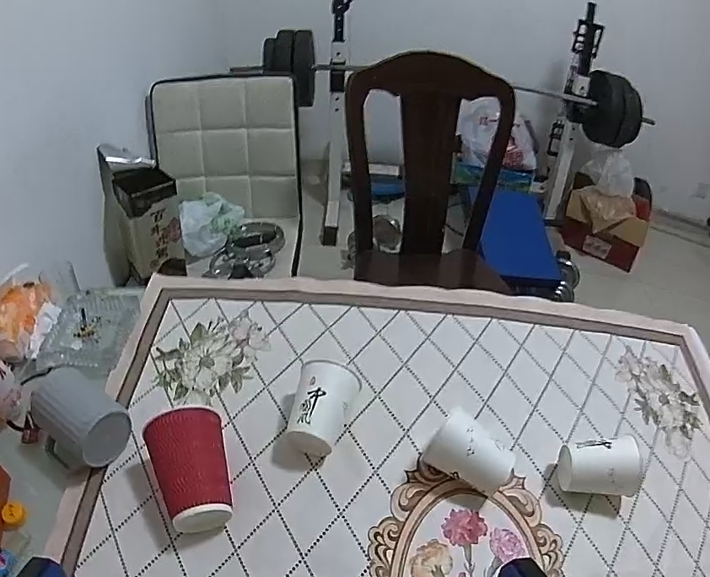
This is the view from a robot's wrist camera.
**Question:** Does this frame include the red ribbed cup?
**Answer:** yep

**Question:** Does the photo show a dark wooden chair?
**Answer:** yep

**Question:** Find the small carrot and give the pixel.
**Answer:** I can't see the small carrot here.

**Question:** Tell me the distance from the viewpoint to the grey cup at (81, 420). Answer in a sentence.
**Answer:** The depth of the grey cup at (81, 420) is 47.7 centimeters.

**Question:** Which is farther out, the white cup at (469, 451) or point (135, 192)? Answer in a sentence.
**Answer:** Depth comparison of the white cup at (469, 451) and point (135, 192): the farther is point (135, 192).

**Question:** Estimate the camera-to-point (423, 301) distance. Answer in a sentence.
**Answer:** In camera coordinates, point (423, 301) has a depth of 76.0 centimeters.

